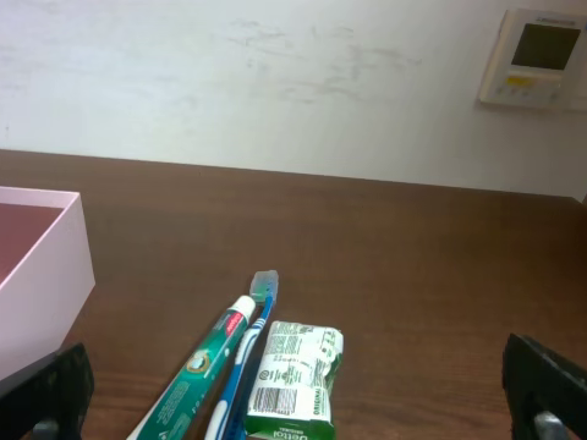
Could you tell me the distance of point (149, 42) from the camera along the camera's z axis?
521mm

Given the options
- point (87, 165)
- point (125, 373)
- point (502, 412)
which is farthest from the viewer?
point (87, 165)

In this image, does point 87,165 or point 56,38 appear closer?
point 56,38

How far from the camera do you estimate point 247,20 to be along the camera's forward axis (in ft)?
1.699

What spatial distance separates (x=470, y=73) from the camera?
1.888ft

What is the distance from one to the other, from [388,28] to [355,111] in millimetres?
118

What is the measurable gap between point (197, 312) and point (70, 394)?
270 mm

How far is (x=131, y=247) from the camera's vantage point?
410 mm

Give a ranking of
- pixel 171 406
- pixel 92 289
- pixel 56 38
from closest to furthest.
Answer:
pixel 171 406 → pixel 92 289 → pixel 56 38

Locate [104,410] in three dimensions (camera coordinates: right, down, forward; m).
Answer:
(-0.123, 0.124, 0.254)

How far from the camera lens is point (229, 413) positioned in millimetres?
251

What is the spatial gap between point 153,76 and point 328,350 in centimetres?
44.9

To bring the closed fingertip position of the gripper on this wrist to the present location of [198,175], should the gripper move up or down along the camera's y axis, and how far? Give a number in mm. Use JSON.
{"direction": "up", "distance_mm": 100}

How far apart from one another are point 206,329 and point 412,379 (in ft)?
0.554

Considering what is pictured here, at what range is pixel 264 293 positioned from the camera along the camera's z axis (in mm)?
350

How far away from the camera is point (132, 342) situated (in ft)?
0.996

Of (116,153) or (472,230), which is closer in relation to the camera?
(472,230)

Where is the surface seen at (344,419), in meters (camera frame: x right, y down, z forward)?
(0.035, 0.137, 0.273)

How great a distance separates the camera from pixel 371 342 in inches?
13.34

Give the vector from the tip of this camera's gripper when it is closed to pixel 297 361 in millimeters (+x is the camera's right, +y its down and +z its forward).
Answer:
(6, 60, 171)

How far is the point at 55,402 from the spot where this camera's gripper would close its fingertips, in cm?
4.7

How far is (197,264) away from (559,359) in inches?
14.01

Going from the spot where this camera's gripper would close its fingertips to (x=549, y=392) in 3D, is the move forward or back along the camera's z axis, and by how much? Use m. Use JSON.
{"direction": "back", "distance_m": 0.022}

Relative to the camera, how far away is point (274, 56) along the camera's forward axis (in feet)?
1.782

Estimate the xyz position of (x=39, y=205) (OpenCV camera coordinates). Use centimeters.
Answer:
(-19.3, -1.1, 29.4)

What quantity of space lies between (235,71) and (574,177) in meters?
0.584

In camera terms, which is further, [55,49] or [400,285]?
[55,49]
